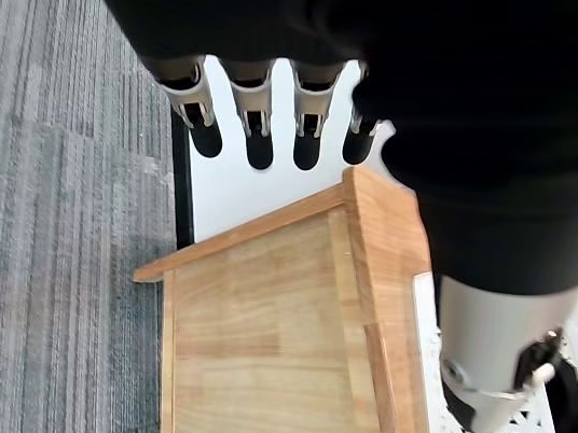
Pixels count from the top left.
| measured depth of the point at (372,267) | 11 in |
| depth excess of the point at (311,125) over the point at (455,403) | 3 in |
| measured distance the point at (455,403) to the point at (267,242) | 12 in |
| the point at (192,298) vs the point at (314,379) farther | the point at (192,298) |
